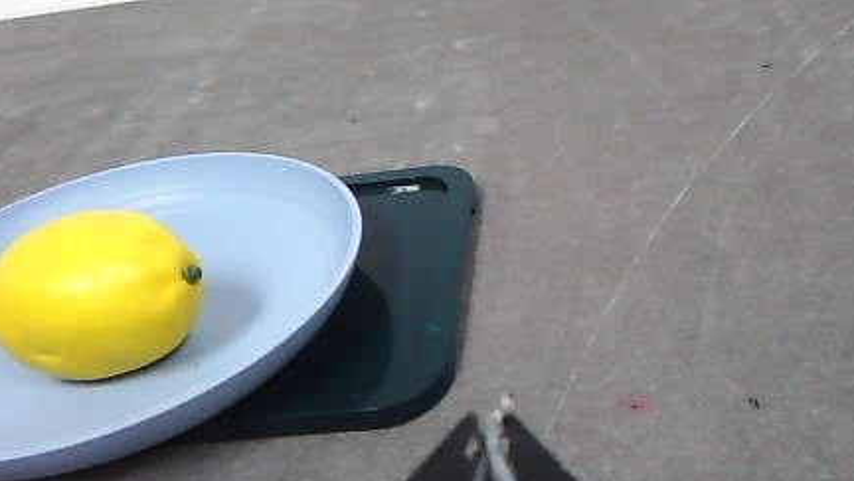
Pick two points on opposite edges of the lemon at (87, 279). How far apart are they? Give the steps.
Actual span ~ 6.0 cm
Edge pixels: (66, 215), (119, 373)
Span in the image = sqrt((119 - 66)**2 + (373 - 215)**2) = 167 px
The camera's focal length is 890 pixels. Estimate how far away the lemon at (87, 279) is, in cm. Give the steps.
Depth = focal length * actual span / span in the image = 890 * 6.0 / 167 = 32.0 cm
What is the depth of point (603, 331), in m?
0.318
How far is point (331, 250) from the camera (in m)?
0.354
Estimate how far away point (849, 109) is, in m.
0.418
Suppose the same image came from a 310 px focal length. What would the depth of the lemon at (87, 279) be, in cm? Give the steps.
Depth = focal length * actual span / span in the image = 310 * 6.0 / 167 = 11.1 cm
